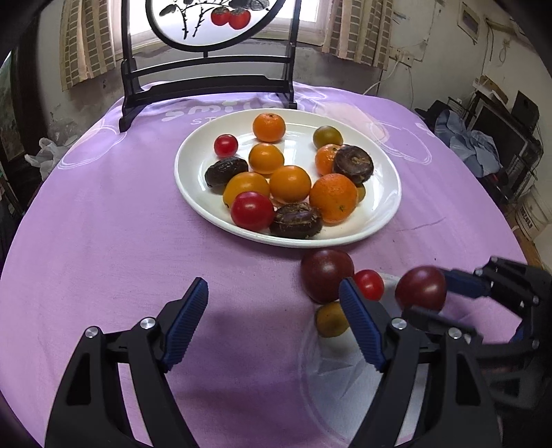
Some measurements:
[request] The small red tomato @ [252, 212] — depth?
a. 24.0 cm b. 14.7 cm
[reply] b.
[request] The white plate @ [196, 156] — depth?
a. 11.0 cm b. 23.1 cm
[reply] b.
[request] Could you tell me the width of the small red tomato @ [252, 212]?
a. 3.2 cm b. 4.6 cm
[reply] a.
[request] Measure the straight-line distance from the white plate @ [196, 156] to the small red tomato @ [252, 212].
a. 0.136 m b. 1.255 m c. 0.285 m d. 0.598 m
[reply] a.
